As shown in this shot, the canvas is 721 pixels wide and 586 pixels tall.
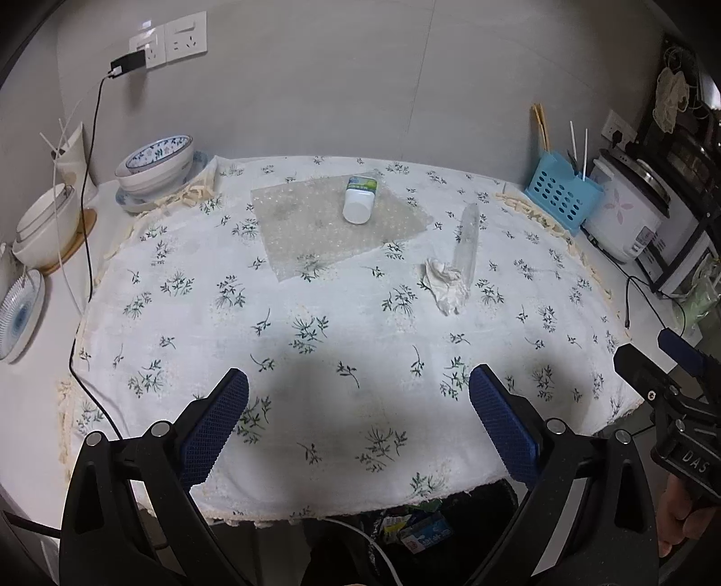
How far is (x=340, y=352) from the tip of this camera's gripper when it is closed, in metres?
0.131

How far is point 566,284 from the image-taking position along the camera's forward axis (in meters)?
0.365

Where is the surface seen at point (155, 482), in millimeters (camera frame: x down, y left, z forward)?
(45, 49, 42)

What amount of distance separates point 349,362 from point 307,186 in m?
0.293

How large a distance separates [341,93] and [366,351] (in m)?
0.436

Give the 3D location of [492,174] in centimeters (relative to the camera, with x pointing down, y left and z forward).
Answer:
(-28.3, -31.4, 54.7)

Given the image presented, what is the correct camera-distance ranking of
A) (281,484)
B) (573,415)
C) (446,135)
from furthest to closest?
(446,135) > (573,415) > (281,484)

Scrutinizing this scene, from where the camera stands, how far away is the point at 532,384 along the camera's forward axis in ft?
0.840

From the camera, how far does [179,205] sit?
34.9 cm

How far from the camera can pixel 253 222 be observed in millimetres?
355

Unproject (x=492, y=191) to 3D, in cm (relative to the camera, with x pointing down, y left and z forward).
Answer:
(-22.2, -28.6, 50.8)

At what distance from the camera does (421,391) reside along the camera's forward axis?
0.241 metres

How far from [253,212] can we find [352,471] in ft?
1.143

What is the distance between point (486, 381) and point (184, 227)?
405 millimetres

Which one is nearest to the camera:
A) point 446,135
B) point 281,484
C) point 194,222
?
point 281,484

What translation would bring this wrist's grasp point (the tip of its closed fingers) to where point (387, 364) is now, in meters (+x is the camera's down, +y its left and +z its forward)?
(0.030, -0.029, 0.125)

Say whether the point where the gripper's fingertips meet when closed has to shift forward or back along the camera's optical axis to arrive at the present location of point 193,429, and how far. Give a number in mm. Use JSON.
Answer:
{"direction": "back", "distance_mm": 65}

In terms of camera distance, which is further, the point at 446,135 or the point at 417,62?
the point at 446,135

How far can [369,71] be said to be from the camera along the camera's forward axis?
1.198 feet

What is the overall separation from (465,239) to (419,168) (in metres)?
0.213

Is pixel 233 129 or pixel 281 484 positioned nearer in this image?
pixel 281 484

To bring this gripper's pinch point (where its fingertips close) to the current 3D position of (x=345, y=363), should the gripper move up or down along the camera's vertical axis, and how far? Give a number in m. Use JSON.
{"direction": "down", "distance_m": 0.028}

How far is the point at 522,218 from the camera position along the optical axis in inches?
18.12

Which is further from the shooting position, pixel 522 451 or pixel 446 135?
pixel 446 135

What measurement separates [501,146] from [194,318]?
64.5 centimetres

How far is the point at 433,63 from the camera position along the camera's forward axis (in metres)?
0.351

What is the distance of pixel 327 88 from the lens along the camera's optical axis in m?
0.386
